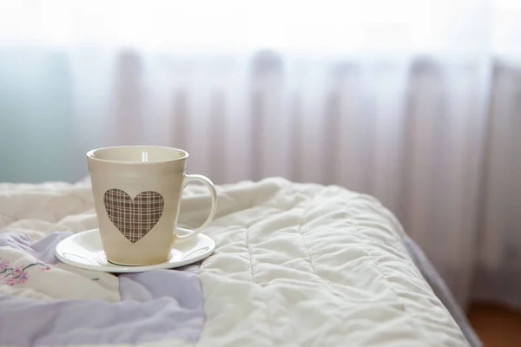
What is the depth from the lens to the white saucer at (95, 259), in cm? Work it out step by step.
Edge pixels: (55, 247), (212, 253)
True size across the view ≈ 17.7 cm
Size in pixels = sqrt((212 - 55)^2 + (253 - 247)^2) = 157 px
Focal length ≈ 690 px
Distance from the camera = focal length * true size / size in pixels = 690 * 17.7 / 157 = 77.8 cm
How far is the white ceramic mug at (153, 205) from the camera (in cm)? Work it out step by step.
Edge pixels: (94, 205), (216, 205)
True size across the view ≈ 13.1 cm
Size in pixels = 216 - 94 = 122 px
Distance from the camera = focal length * true size / size in pixels = 690 * 13.1 / 122 = 74.1 cm
